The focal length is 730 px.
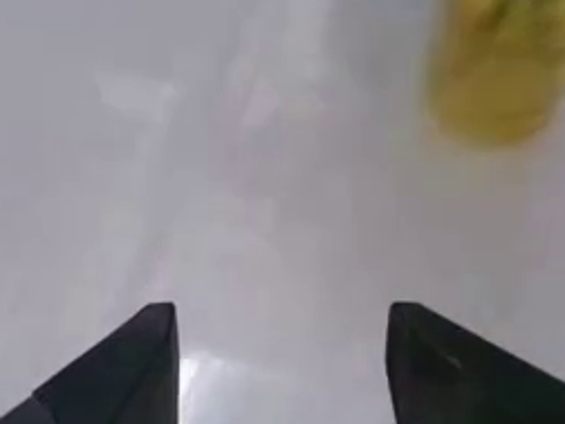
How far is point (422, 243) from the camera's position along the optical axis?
13.94 inches

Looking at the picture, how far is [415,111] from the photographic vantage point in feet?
1.255

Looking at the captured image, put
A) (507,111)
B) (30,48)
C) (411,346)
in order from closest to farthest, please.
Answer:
(411,346), (507,111), (30,48)

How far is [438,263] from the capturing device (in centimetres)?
35.0

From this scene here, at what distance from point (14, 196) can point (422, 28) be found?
0.235 meters

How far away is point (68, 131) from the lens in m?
0.379

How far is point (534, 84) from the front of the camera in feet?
1.088

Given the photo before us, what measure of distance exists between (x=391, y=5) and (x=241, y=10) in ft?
0.272

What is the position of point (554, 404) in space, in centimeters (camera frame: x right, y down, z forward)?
(2.7, 1.9, 7.5)

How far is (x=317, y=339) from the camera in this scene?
335mm

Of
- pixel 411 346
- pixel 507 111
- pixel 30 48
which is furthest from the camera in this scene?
pixel 30 48

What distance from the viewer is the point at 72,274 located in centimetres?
34.7

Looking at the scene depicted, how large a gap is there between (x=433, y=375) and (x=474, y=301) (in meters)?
0.264

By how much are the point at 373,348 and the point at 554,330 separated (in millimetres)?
82

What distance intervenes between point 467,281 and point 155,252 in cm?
14.8

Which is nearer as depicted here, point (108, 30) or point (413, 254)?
point (413, 254)

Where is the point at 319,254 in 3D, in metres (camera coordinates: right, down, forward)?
(0.017, 0.020, 0.352)

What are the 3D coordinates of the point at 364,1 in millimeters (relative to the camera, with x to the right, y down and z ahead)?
(44, -117, 409)

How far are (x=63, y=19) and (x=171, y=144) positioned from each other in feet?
0.349

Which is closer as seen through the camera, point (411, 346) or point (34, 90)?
point (411, 346)

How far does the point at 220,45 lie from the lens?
1.309 ft

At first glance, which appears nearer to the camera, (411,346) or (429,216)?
(411,346)

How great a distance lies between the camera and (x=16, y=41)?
401 millimetres
